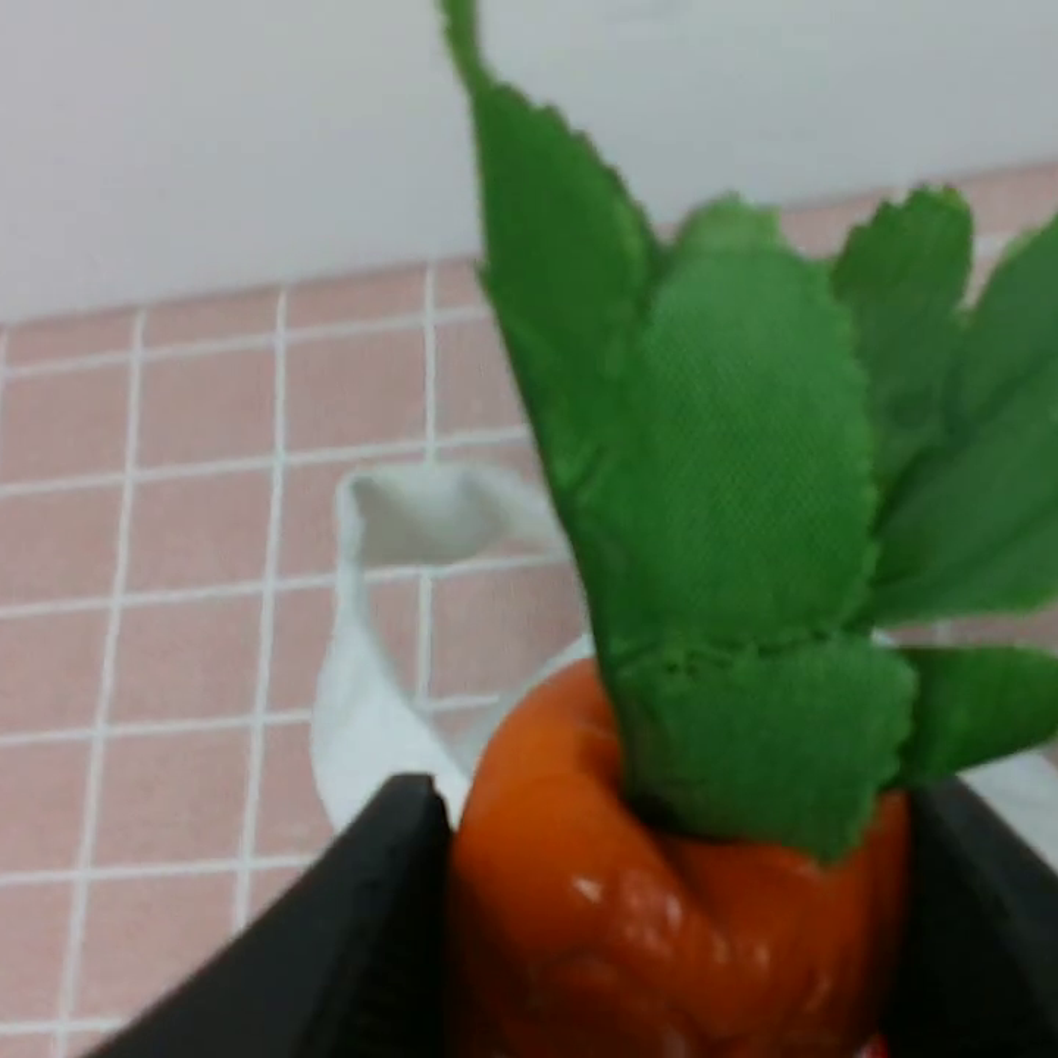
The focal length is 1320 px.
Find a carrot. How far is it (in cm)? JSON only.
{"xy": [650, 942], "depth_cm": 8.5}
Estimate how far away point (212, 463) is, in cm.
40.1
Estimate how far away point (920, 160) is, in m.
0.39
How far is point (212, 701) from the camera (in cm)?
37.4
